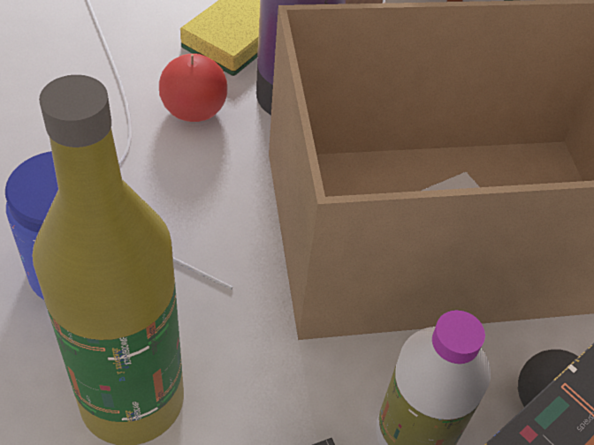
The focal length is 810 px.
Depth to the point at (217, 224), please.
27.9 inches
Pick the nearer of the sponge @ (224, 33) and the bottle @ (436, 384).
the bottle
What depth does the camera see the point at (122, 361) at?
19.1 inches
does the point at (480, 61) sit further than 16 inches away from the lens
yes
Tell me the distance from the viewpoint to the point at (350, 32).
25.8 inches
